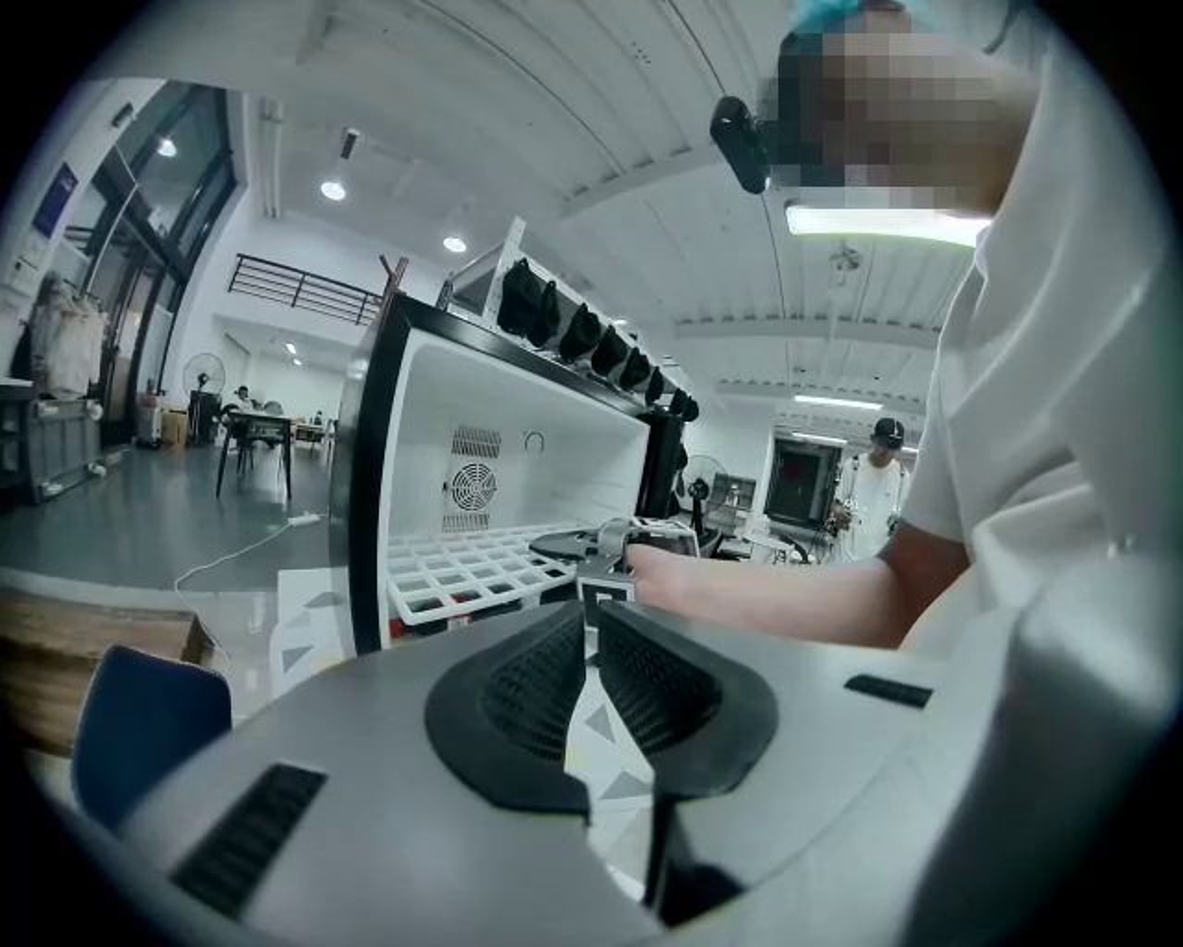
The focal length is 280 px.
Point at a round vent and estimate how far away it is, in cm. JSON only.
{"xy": [474, 485], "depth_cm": 44.5}
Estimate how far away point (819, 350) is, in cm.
252.7
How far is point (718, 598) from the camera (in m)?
0.206
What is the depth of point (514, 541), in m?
0.356
